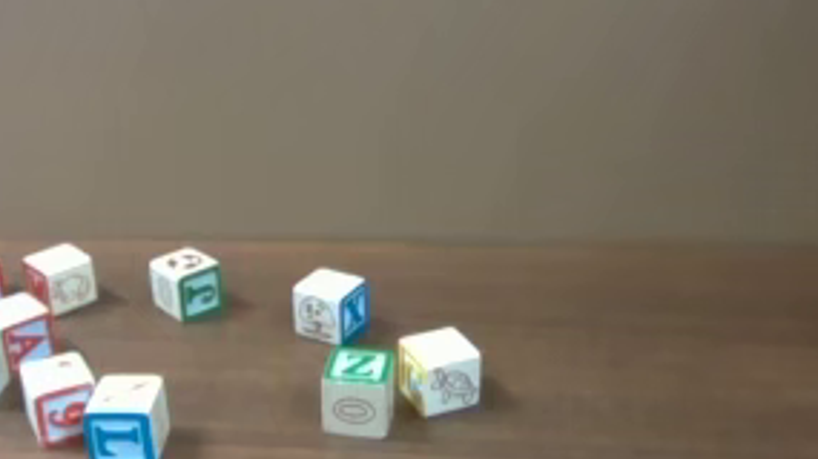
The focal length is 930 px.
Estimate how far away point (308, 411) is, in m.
0.456
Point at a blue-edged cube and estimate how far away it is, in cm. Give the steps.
Pixel: (124, 411)
Endpoints: (84, 423), (167, 423)
Size in the image = 167 - 84 = 83 px
True size: about 3.6 cm
Distance from the camera = focal length * true size / size in the image = 930 * 3.6 / 83 = 40.3 cm
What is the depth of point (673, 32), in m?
0.570
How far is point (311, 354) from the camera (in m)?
0.508
